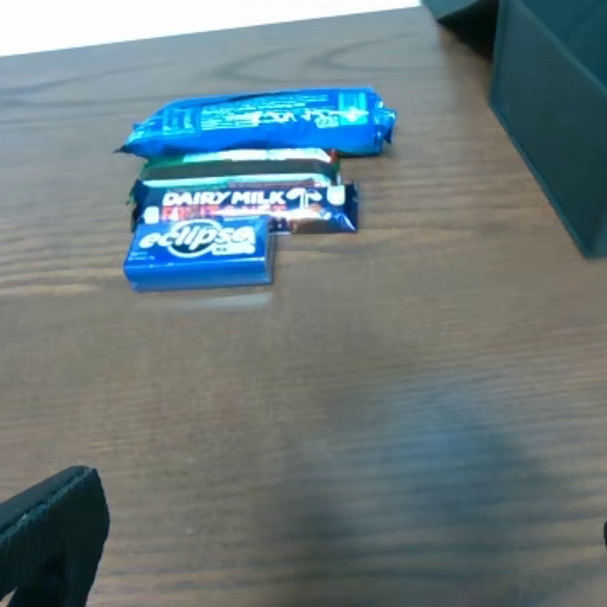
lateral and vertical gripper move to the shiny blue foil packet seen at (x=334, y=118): Left: 1.1 cm, up: 2.4 cm.
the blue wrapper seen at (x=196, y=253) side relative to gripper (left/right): Left.
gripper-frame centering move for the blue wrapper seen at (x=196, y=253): Left: 8.3 cm, down: 3.4 cm.
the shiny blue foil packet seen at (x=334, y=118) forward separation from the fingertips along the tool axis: 29.8 cm.
